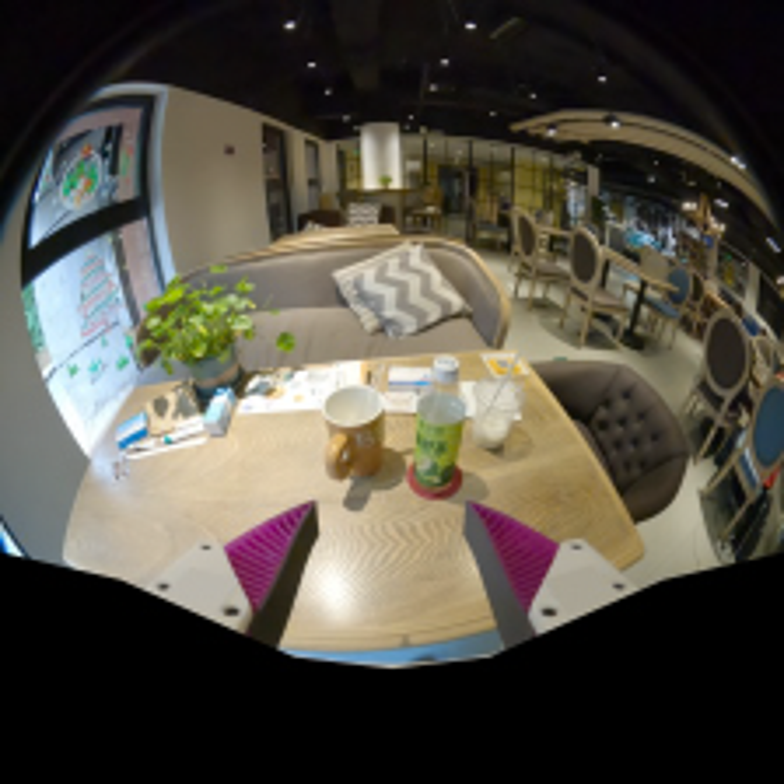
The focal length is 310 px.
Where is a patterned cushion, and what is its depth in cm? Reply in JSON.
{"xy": [411, 295], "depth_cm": 130.5}
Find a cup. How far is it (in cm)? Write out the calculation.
Location: (351, 414)
Edge pixels: (353, 386), (353, 474)
Apparent size = 474 - 386 = 88 px
Actual size ~ 13.4 cm
Depth = focal length * actual size / apparent size = 310 * 13.4 / 88 = 47.2 cm
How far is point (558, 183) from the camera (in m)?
4.776
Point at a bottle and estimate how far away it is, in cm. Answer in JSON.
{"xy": [442, 411], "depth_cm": 36.6}
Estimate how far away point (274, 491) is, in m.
0.456
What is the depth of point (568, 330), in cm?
251.1
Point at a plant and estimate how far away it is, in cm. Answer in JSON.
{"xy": [190, 323], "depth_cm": 52.8}
